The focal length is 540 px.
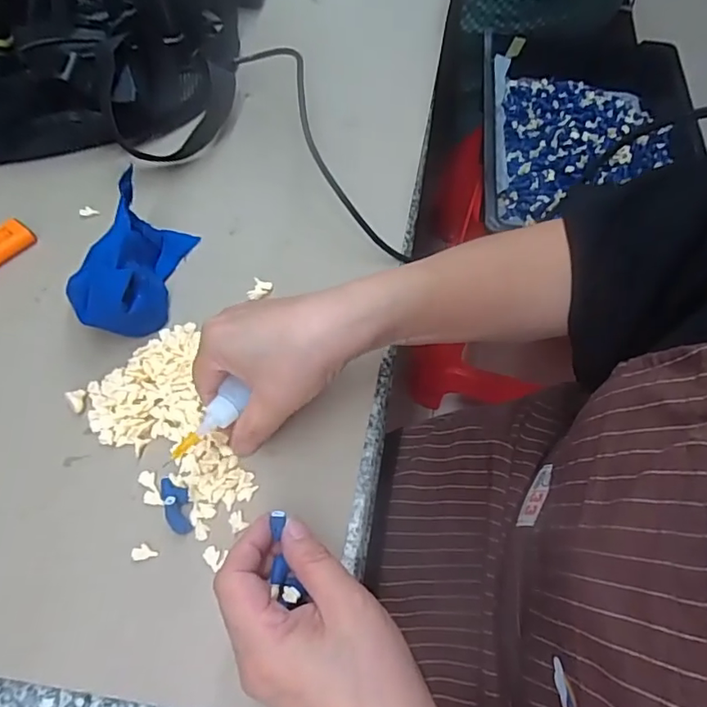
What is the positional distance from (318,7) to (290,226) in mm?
332

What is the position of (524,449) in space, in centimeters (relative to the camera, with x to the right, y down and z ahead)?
(14.3, 8.0, 44.3)

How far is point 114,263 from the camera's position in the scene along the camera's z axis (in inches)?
14.20

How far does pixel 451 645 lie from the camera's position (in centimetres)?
41.5

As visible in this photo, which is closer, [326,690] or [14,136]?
[326,690]

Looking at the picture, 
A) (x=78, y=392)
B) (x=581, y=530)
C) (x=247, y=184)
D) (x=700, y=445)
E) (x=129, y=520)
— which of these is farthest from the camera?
(x=247, y=184)

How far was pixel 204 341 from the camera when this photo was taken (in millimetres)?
315

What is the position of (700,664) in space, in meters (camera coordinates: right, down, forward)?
(0.122, 0.110, 0.180)

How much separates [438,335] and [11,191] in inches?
14.72

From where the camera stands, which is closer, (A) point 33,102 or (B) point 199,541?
(B) point 199,541

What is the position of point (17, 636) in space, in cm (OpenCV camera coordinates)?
(-17.6, 15.0, 30.5)

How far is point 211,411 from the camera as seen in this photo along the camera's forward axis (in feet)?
1.055

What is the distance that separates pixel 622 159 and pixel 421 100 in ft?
1.029

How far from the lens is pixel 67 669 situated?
29.5 centimetres

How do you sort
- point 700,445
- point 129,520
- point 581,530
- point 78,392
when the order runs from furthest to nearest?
point 78,392 > point 129,520 > point 581,530 > point 700,445

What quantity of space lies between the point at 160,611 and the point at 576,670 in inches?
8.54

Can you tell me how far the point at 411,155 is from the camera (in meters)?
0.743

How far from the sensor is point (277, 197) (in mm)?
468

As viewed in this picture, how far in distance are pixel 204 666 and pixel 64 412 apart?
7.27 inches

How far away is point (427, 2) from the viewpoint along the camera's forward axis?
0.640m

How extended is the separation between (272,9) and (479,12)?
488mm

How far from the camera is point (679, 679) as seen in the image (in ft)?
0.605

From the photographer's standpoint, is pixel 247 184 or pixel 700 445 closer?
pixel 700 445
